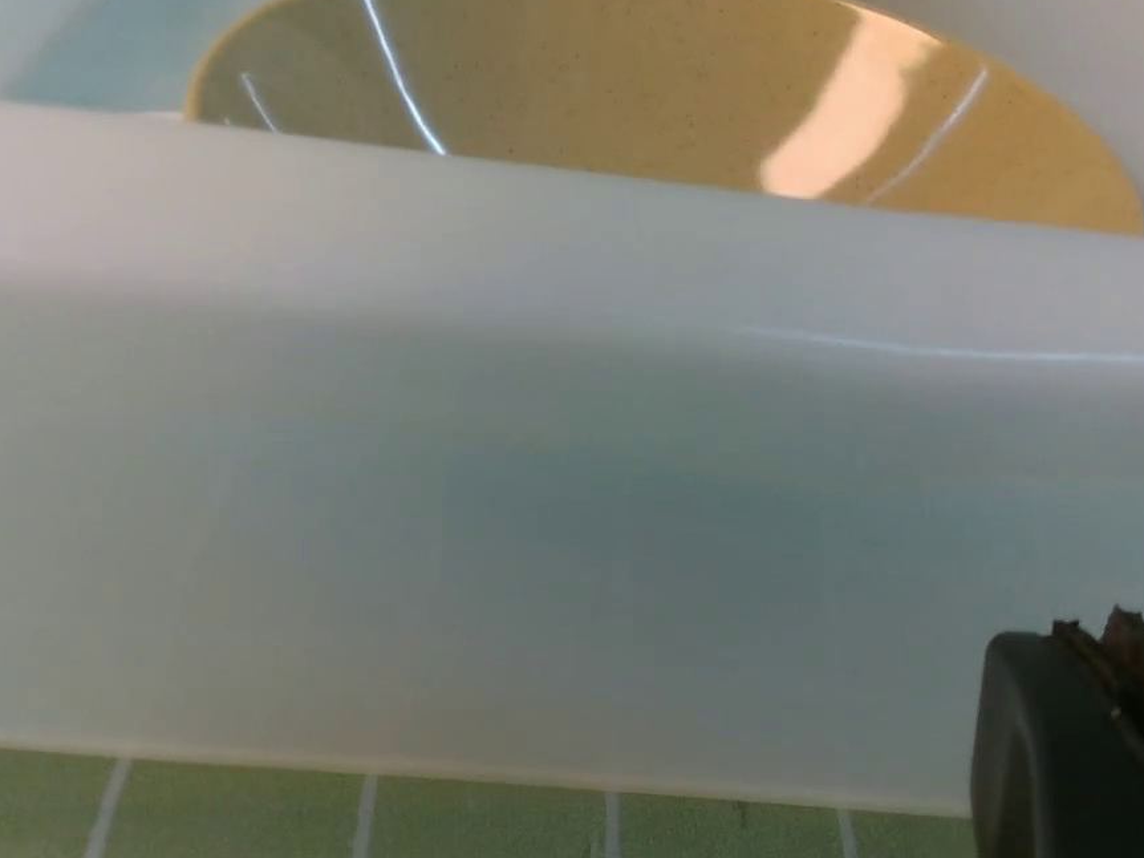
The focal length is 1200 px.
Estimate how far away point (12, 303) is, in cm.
12.4
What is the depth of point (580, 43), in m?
0.367
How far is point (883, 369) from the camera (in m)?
0.131
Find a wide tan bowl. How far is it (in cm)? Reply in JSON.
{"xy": [641, 67], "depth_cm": 37.3}
